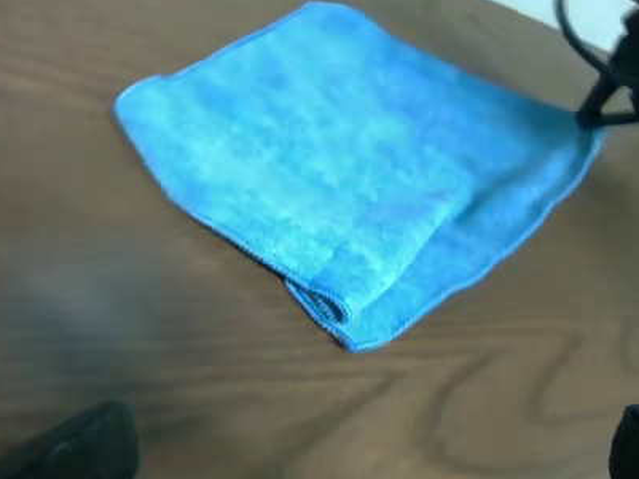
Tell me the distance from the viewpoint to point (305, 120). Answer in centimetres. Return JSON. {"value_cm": 38.2}
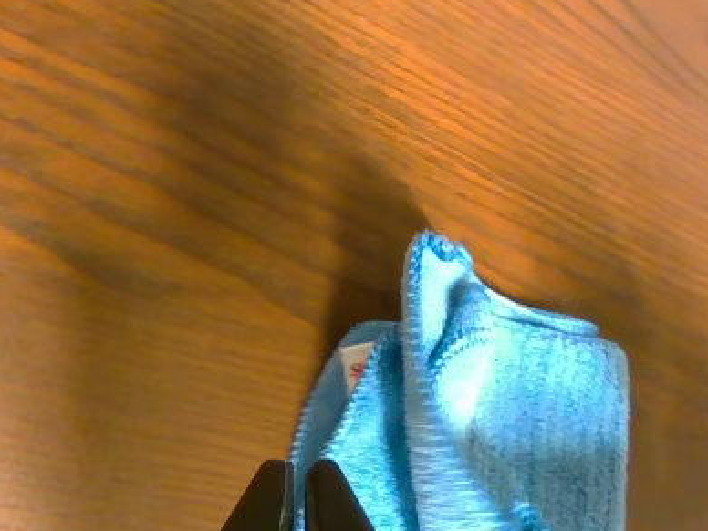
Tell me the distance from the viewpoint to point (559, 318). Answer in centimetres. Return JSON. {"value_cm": 26.1}
